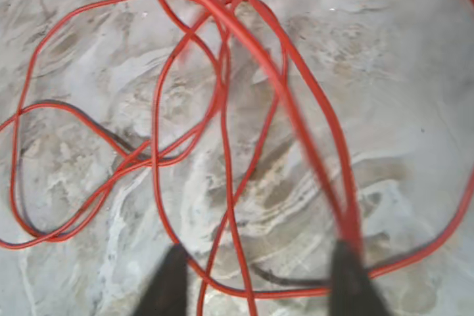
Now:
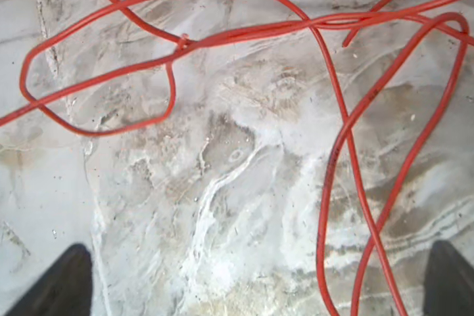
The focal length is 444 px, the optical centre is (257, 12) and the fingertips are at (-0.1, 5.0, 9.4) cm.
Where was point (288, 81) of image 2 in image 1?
[179, 90]
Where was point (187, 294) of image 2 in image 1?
[105, 295]
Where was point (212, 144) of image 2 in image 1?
[119, 157]
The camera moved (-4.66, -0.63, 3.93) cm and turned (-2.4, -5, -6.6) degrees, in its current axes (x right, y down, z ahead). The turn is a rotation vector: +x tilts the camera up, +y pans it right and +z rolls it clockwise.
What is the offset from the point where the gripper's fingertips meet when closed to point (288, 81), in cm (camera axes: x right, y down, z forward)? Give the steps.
Same point in image 1: (179, 90)
Lens distortion: small
Corrected for the turn = (179, 90) rotated by (2.4, 5, 6.6) degrees = (212, 63)
Parallax in x = 212 - 288 = -76 px
Pixels from centre = 212 - 257 = -45 px
Depth = (focal length * move right - pixels from centre * move ahead) / parallax = (444 * (-4.66) - (-45) * 3.93) / (-76) = (-2069.04 - (-176.85)) / (-76) = -1892.19 / (-76) = 24.9 cm
Right of the camera ≈ 1.7 cm
Down from the camera ≈ 3.7 cm
From the fingertips = (right, down, depth) - fingertips = (1.7, 3.7, 24.9) - (-0.1, 5.0, 9.4) = (1.8, -1.3, 15.5) cm
Would the fingertips close on that exact spot? no
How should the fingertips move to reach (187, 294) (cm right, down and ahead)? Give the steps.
Same point in image 1: (105, 295)
Lens distortion: small
Corrected for the turn = (105, 295) rotated by (2.4, 5, 6.6) degrees = (122, 246)
Parallax in x = 122 - 187 = -65 px
Pixels from centre = 122 - 257 = -135 px
Depth = (focal length * move right - pixels from centre * move ahead) / parallax = (444 * (-4.66) - (-135) * 3.93) / (-65) = (-2069.04 - (-530.55)) / (-65) = -1538.49 / (-65) = 23.7 cm
Right of the camera ≈ -3.7 cm
Down from the camera ≈ 14.1 cm
From the fingertips = (right, down, depth) - fingertips = (-3.7, 14.1, 23.7) - (-0.1, 5.0, 9.4) = (-3.6, 9.1, 14.3) cm
Would the fingertips close on that exact spot? no
